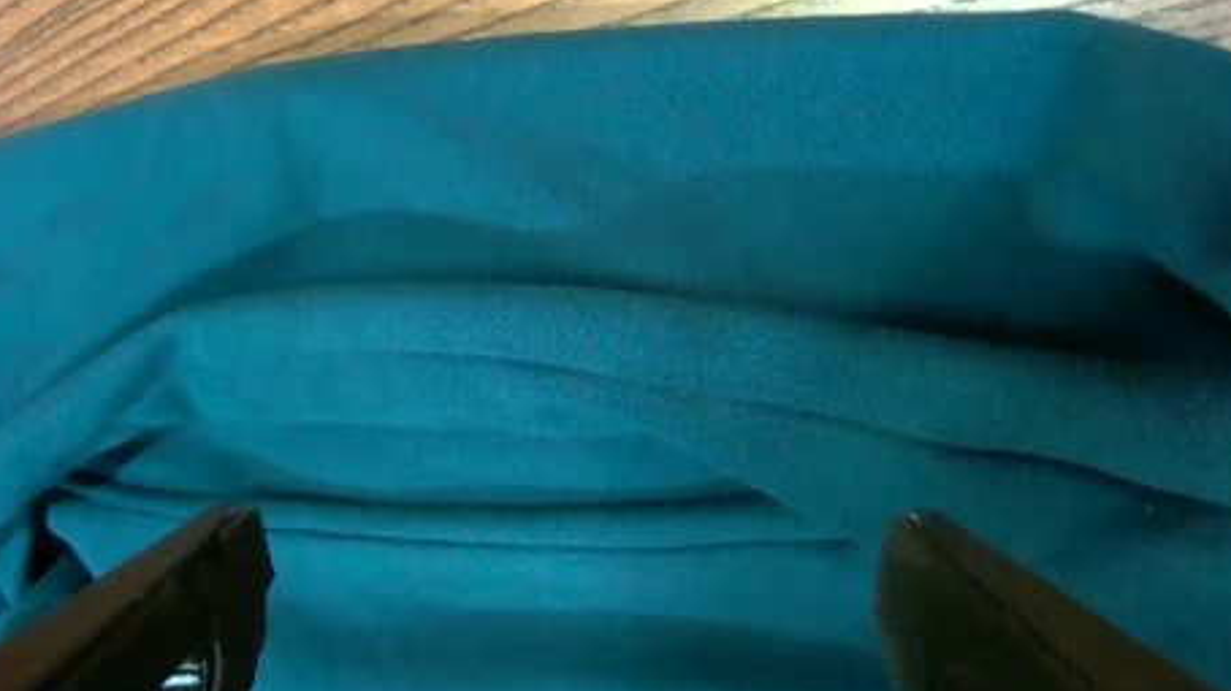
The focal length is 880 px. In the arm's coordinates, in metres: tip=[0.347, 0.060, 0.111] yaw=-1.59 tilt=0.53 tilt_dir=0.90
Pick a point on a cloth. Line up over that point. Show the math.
Cloth: at (597, 307)
Where the gripper would land: (753, 366)
Gap right in the picture ≈ -0.035 m
Gap up in the picture ≈ 0.007 m
Picture right, in the arm's axes = (cos(yaw), sin(yaw)) = (cos(-1.59), sin(-1.59)) = (-0.019, -1.000)
Picture up, in the arm's axes = (-sin(yaw), cos(yaw)) = (1.000, -0.019)
Move = gap right × picture right + gap up × picture up = -0.035 × (-0.019, -1.000) + 0.007 × (1.000, -0.019) = (0.008, 0.035) m
Target = tip + move = (0.347, 0.060) + (0.008, 0.035) = (0.355, 0.095) m
Distance to move = √(0.008² + 0.035²) = 0.036 m
Lined up already (within 0.02 m)? 0.036 ≥ 0.02, so no
